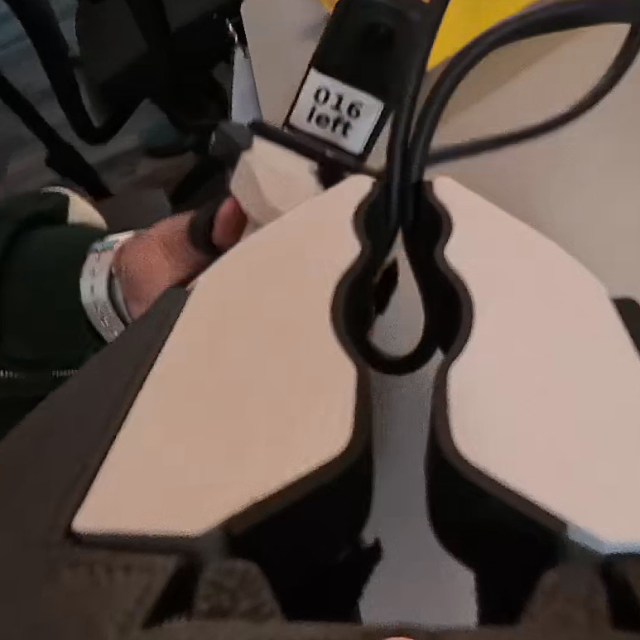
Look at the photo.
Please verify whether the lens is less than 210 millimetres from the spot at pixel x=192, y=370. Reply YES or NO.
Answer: YES
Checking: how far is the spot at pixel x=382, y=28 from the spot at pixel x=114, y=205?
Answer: Close to 328 millimetres.
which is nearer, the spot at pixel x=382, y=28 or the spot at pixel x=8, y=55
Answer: The spot at pixel x=382, y=28 is closer to the camera.
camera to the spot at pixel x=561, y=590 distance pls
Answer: I'd say 62 millimetres.
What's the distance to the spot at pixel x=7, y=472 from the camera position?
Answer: About 78 millimetres from the camera.
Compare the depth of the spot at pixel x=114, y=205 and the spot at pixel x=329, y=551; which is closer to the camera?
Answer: The spot at pixel x=329, y=551 is closer.
